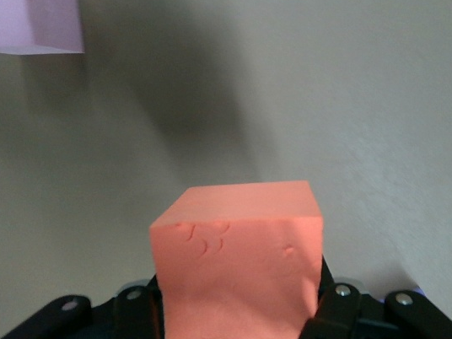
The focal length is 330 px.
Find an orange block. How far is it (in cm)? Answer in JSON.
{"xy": [236, 247], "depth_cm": 11.0}
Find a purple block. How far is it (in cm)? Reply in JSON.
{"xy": [37, 0], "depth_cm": 23.3}
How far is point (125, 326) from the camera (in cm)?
9.0
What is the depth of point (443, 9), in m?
0.267
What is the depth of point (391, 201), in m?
0.293
